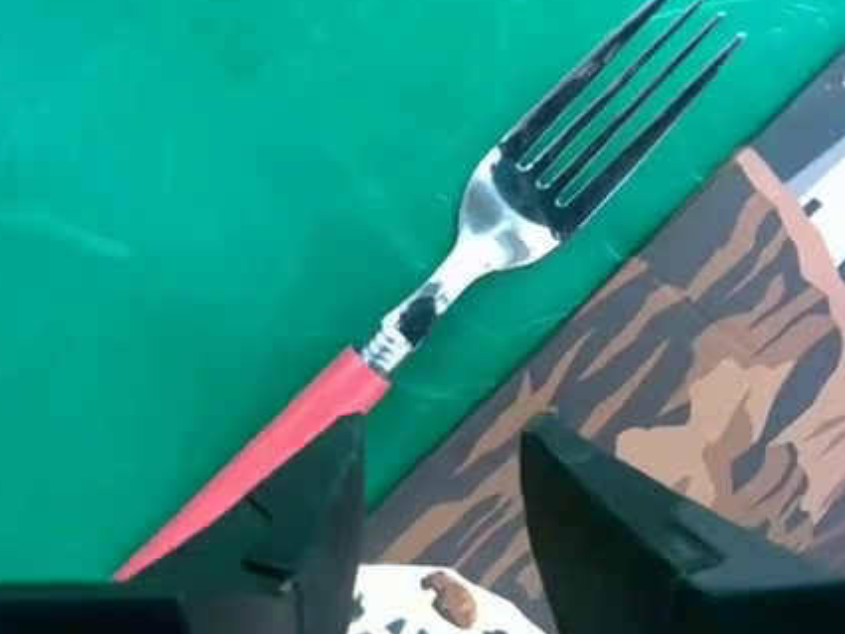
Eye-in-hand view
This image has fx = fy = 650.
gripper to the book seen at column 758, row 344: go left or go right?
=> right
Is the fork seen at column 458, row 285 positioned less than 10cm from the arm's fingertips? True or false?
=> true
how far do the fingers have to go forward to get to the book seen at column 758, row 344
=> 3.5cm
